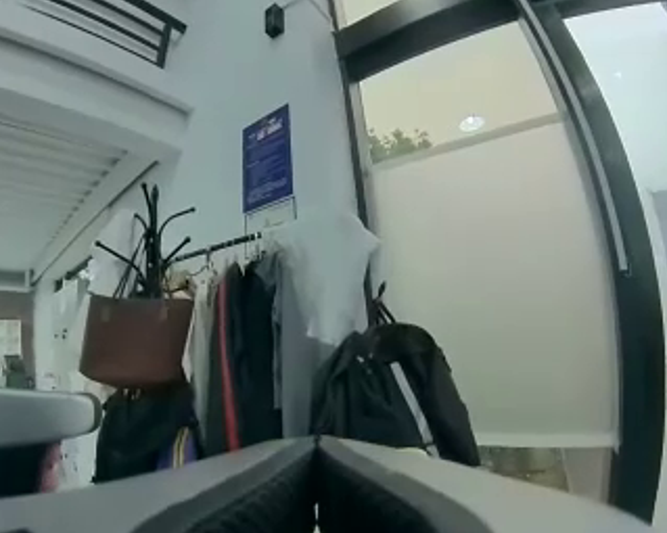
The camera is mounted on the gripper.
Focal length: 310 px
i need the depth for pixel (x=42, y=189)
Measure in centimeters. No need to be exact.
230 cm.
Is pixel (x=122, y=218) or is pixel (x=111, y=101) the farther one from the camera?
Pixel (x=111, y=101).
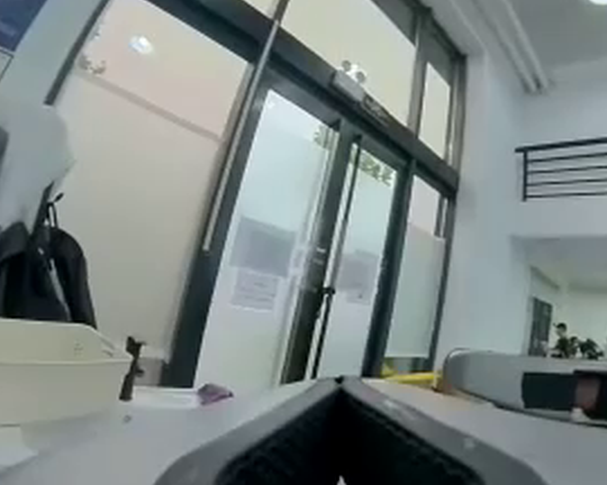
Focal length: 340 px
i need the depth for pixel (x=356, y=23)
Measure in centimeters. No need to be exact.
257 cm.
Is pixel (x=497, y=284) or is pixel (x=367, y=122) the farther one from the camera?
Pixel (x=497, y=284).
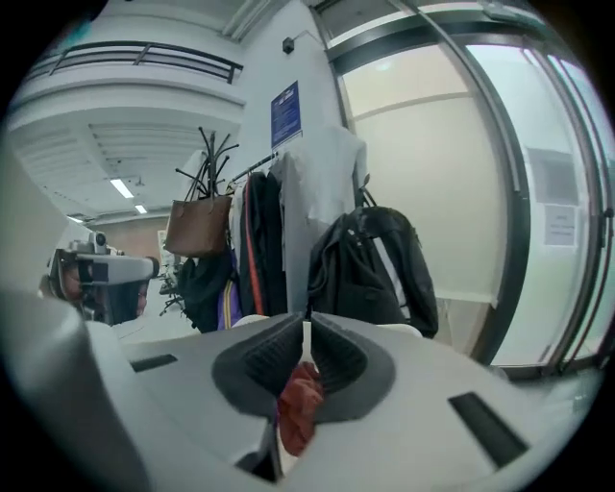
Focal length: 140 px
i need the depth for pixel (x=327, y=197)
Measure in centimeters. No need to be exact.
53 cm.
Is pixel (x=405, y=154) or is pixel (x=392, y=257) the farther one from the camera?
Pixel (x=405, y=154).
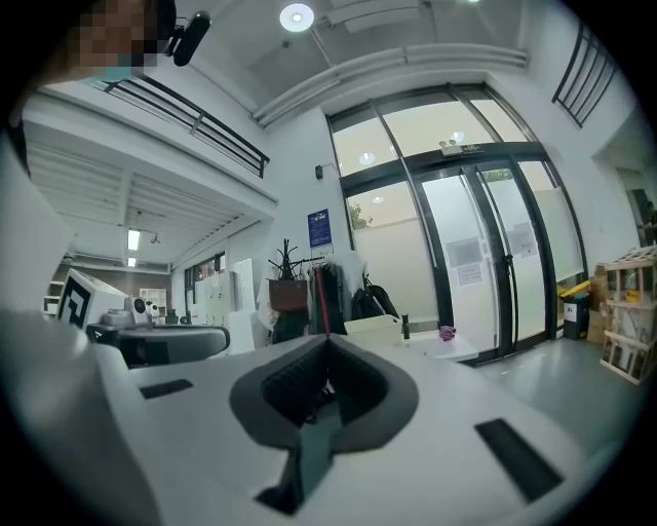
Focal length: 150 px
i need the depth for pixel (x=356, y=137)
Measure in centimeters. No need to be exact.
220 cm.
